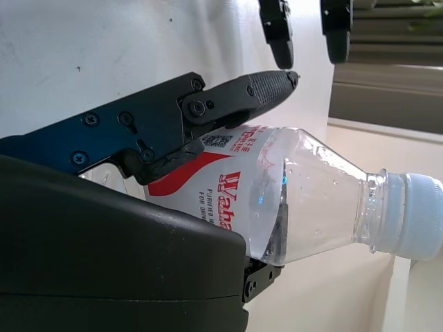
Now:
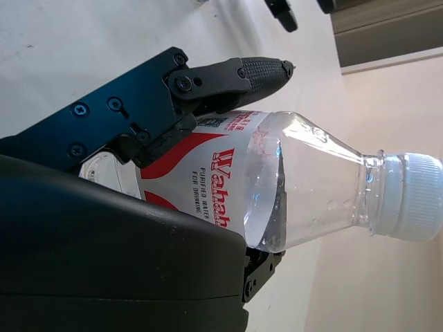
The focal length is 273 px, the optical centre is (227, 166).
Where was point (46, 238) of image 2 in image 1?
on the gripper
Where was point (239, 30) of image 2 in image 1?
[216, 54]
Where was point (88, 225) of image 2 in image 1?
on the gripper
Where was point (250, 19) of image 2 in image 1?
[238, 44]
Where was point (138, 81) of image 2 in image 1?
moved
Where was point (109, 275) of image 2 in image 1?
on the gripper
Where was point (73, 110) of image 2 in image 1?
on the gripper
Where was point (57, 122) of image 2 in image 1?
on the gripper
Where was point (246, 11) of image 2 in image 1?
[234, 31]
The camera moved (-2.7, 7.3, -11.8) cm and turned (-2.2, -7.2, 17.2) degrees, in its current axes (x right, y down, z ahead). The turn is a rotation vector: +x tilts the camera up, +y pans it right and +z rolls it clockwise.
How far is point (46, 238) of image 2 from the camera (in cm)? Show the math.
Same point in image 1: it moves with the camera, so can't triangulate
Depth ≈ 4.9 cm
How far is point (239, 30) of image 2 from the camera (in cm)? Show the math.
Same point in image 1: (216, 54)
Lens distortion: small
Without the rotation = (216, 54) rotated by (2.2, 7.2, -17.2) degrees = (215, 46)
Disparity in x = 215 - 239 = -24 px
Pixels from centre = 215 - 227 = -12 px
Depth = (focal length × move right - pixels from centre × move ahead) / disparity = (273 × (-2.7) - (-12) × (-11.8)) / (-24) = (-737.1 - 141.6) / (-24) = -878.7 / (-24) = 36.6 cm
